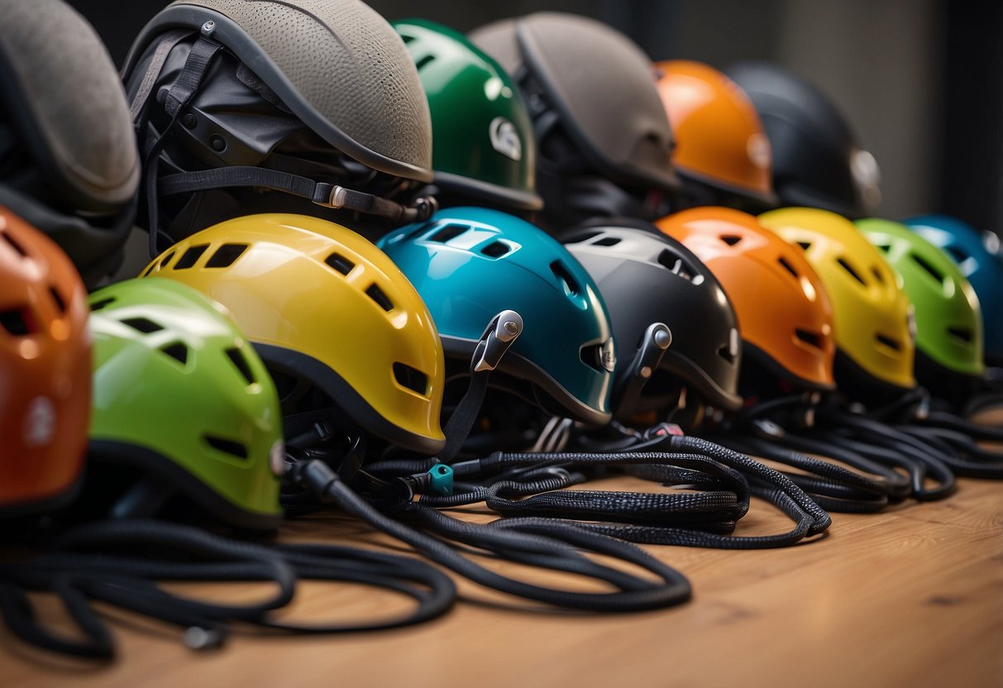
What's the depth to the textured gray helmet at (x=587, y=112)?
1.673 m from the camera.

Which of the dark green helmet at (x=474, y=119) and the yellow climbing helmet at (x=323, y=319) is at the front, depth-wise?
It looks like the yellow climbing helmet is nearer.

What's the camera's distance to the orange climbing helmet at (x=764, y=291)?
Roughly 1.533 m from the viewpoint.

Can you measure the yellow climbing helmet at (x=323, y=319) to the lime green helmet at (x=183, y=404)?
They're about 0.156 m apart.

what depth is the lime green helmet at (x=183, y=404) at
Its depth is about 1.065 m.

